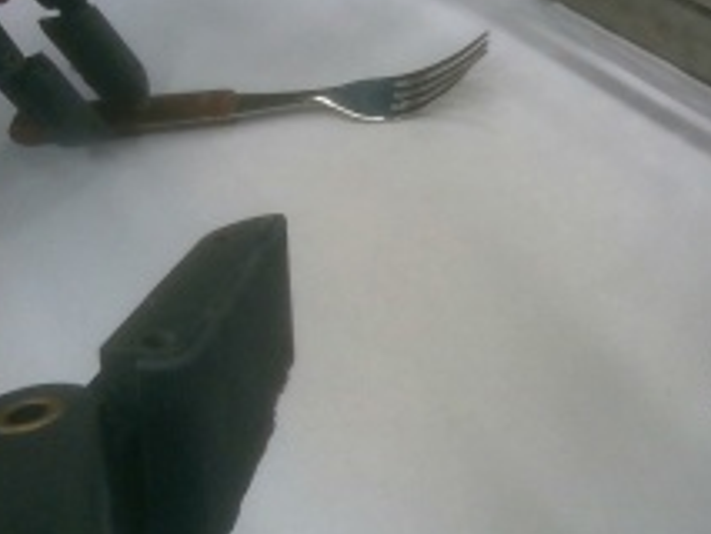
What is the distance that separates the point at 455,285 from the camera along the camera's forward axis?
22.1 cm

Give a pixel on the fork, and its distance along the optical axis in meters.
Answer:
(302, 101), 0.286 meters

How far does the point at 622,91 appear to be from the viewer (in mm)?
248

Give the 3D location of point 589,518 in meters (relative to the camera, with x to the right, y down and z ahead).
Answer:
(0.057, 0.061, 0.174)

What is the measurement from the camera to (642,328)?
7.73 inches

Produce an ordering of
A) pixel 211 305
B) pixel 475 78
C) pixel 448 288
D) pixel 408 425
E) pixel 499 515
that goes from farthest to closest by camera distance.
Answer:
pixel 475 78, pixel 448 288, pixel 408 425, pixel 499 515, pixel 211 305

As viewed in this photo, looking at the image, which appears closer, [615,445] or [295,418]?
[615,445]

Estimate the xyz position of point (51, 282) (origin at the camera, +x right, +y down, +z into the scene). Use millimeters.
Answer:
(-105, 5, 270)

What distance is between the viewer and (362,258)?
0.237m

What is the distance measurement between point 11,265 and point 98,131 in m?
0.063

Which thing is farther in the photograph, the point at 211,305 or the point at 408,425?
the point at 408,425

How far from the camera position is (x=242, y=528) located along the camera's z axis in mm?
199

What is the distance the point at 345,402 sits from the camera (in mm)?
210

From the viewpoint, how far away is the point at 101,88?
1.001ft

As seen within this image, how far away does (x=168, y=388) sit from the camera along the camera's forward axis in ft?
0.225

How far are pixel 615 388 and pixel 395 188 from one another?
0.101m

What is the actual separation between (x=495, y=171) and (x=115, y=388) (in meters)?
0.191

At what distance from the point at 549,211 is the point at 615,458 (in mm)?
81
